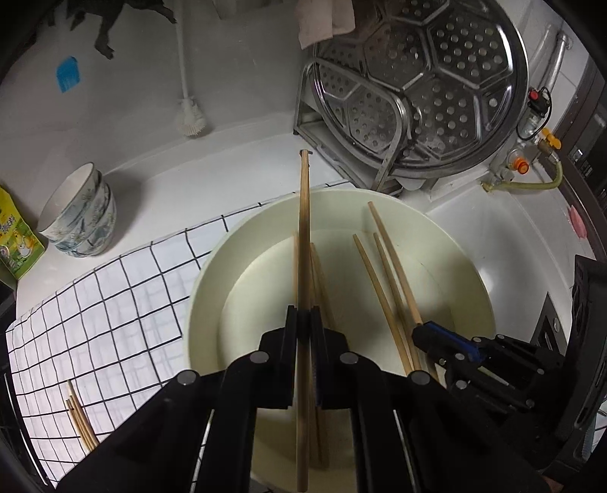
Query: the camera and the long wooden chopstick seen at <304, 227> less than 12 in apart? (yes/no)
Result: yes
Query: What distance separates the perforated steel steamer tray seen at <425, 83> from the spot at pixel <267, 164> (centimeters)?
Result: 26.7 cm
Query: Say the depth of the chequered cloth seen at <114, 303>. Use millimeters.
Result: 211 mm
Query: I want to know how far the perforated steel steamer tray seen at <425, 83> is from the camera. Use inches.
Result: 6.9 in
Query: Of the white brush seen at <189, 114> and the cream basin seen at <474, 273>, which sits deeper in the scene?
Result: the white brush
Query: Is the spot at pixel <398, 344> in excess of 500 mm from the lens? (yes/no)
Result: no
